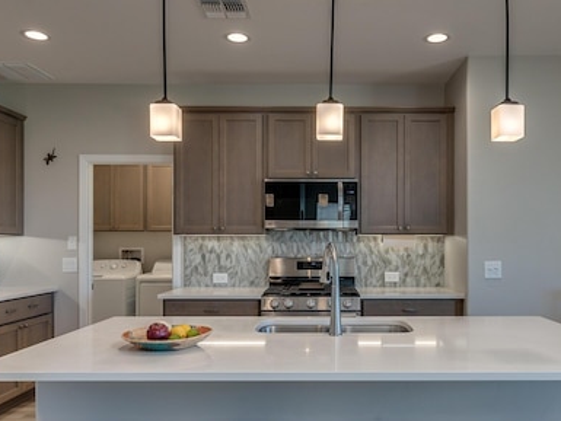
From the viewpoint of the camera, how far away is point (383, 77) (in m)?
4.18

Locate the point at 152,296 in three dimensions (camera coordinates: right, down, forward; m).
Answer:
(-1.40, 0.96, 5.60)

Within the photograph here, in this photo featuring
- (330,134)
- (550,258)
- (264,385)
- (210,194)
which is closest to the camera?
(264,385)

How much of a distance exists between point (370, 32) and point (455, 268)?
1.93m

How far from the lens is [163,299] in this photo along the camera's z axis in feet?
12.9

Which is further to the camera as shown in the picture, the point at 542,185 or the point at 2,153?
the point at 2,153

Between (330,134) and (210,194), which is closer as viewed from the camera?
(330,134)

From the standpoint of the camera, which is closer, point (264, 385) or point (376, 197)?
point (264, 385)

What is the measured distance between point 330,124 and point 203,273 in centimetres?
259

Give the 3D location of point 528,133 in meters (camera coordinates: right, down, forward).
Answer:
(1.84, -0.57, 3.53)

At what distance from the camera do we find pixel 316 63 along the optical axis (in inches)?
153

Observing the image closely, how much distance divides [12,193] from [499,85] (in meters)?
4.07

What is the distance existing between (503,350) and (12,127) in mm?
4327

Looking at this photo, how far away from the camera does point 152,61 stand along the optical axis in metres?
3.99

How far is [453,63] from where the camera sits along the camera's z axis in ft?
12.4

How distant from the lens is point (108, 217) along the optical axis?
6142 millimetres

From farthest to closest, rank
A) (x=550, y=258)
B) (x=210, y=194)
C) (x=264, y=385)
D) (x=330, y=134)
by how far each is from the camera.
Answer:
1. (x=210, y=194)
2. (x=550, y=258)
3. (x=330, y=134)
4. (x=264, y=385)

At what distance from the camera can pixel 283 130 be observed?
164 inches

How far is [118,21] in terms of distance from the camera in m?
3.27

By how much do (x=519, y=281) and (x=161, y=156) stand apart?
3.17 meters

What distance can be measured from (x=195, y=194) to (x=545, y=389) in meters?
3.09

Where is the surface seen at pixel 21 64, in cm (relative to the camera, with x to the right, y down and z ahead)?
(-198, -111, 412)

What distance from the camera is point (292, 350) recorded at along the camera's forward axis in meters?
1.81
